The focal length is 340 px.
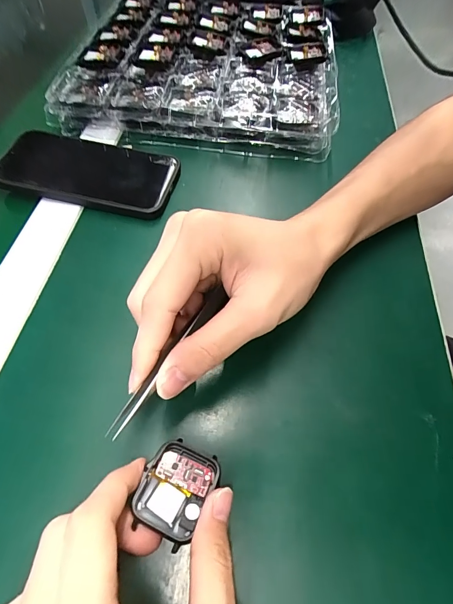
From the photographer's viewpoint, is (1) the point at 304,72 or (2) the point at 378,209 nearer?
(2) the point at 378,209

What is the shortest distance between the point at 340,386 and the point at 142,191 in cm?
22.4

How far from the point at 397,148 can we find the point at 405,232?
6.9 cm

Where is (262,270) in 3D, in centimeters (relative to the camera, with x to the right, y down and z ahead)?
(2.0, -1.7, 18.9)

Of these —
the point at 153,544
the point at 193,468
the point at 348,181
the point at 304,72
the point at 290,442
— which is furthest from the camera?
the point at 304,72

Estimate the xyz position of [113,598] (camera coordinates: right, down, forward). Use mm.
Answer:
(-41, 107, 123)

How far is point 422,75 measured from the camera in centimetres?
63.2

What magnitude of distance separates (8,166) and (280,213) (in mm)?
257

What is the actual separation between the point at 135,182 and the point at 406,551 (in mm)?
321

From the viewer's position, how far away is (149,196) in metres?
0.293

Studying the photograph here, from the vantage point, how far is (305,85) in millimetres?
358

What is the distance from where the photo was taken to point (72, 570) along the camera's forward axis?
12.7cm

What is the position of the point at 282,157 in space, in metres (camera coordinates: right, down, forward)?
(0.057, -0.147, 0.349)

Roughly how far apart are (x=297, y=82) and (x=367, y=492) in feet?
1.238

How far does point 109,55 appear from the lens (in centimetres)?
36.4

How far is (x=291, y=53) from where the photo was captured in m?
0.374

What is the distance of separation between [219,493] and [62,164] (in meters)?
0.293

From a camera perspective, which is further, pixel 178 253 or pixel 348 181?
pixel 348 181

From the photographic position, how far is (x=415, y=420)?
0.712ft

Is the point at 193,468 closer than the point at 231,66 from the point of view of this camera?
Yes

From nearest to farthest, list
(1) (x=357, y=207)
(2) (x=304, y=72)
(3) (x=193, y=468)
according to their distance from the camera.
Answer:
(3) (x=193, y=468) < (1) (x=357, y=207) < (2) (x=304, y=72)

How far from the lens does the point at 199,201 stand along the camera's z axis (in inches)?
12.76

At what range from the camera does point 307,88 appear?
1.159ft
